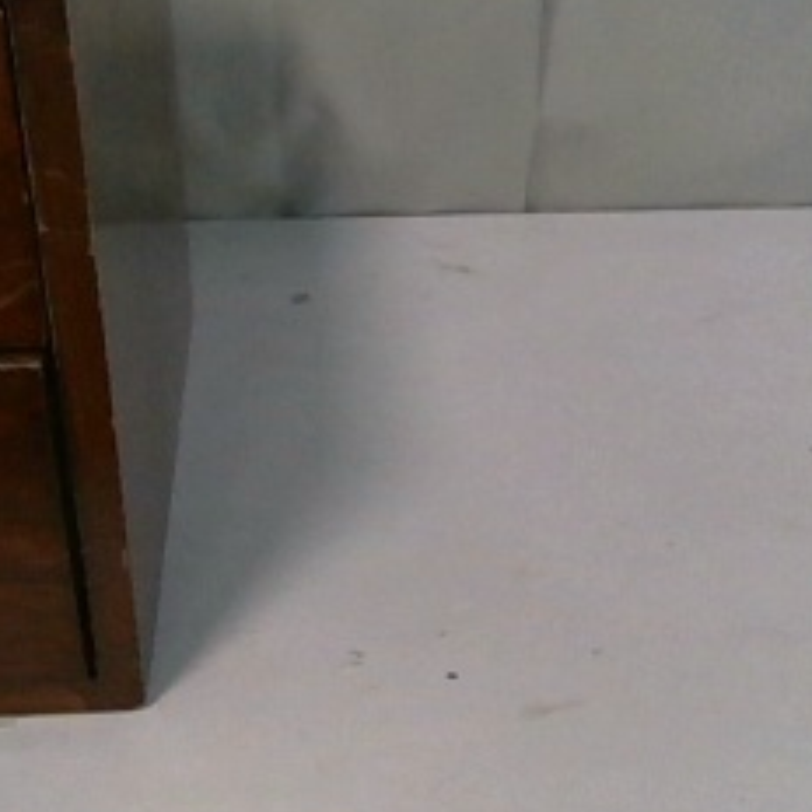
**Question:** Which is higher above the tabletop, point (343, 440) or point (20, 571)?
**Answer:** It's point (20, 571).

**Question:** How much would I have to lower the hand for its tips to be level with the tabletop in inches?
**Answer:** The drop is 8.2 inches.

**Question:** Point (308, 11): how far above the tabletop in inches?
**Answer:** It's 4.3 inches up.

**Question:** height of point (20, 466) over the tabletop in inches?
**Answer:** Its height is 3.5 inches.

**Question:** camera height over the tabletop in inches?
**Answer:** It's 11.0 inches up.

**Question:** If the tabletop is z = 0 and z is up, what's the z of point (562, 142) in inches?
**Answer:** It's 1.7 inches up.

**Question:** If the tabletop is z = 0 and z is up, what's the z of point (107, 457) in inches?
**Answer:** It's 3.5 inches up.

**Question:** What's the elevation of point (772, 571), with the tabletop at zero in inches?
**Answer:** Its height is 0.0 inches.

